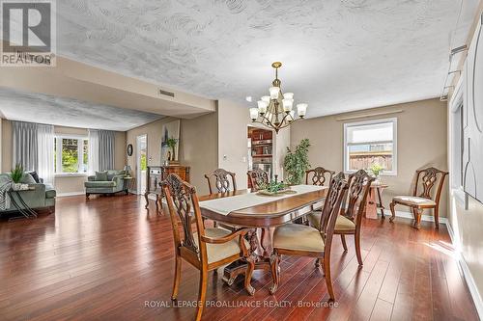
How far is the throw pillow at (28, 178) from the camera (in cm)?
466.8
